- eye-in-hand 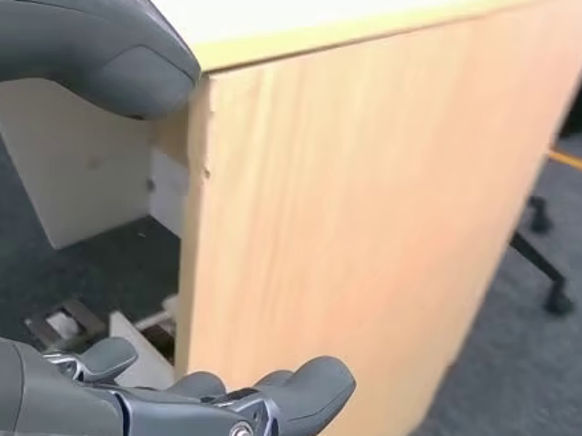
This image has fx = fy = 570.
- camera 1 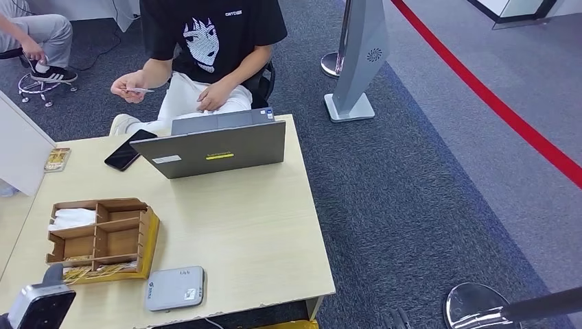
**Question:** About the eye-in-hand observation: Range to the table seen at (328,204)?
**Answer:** around 43.0 cm

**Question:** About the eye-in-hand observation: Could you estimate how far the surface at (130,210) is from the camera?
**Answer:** around 139.4 cm

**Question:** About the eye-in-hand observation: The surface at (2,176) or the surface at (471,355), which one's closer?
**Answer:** the surface at (471,355)

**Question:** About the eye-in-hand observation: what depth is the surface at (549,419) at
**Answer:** around 114.7 cm

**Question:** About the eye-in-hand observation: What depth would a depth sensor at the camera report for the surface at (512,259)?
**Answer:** around 159.3 cm

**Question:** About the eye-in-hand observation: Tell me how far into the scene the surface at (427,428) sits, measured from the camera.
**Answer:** around 106.3 cm

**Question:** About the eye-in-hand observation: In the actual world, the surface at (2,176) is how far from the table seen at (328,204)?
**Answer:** around 132.7 cm

